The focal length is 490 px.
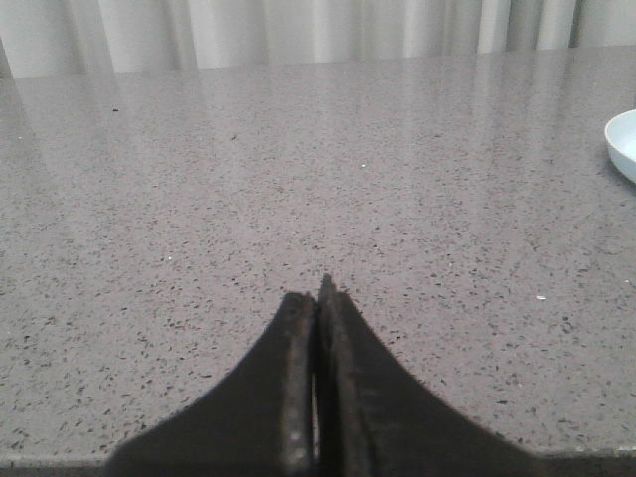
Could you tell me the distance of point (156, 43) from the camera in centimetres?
73.2

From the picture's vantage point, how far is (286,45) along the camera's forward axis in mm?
732

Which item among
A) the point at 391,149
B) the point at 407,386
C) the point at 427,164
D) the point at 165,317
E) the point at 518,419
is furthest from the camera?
the point at 391,149

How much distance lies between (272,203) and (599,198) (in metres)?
0.20

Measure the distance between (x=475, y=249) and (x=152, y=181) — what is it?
239 mm

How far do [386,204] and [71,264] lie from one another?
0.19 meters

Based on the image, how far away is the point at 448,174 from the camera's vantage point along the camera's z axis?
34.8 centimetres

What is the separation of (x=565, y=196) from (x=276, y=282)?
0.19m

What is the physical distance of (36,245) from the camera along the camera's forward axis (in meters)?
0.29

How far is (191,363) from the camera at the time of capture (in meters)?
0.20

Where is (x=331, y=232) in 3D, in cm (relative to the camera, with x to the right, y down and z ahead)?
(0.7, 0.9, 28.7)

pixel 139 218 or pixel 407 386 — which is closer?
pixel 407 386

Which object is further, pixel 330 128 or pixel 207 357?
pixel 330 128

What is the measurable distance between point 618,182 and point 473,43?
46.6 centimetres

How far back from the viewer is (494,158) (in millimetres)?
368

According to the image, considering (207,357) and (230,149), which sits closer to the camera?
(207,357)

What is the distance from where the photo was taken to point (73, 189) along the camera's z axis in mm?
363

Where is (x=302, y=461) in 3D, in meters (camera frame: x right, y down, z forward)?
(-0.002, 0.030, 0.059)

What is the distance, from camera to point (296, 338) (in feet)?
0.31

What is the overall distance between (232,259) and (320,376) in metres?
0.17

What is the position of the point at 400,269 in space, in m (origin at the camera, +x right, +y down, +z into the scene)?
(0.042, 0.027, 0.249)

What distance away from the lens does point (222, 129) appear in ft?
1.53

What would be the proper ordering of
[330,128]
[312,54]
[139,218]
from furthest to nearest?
[312,54]
[330,128]
[139,218]
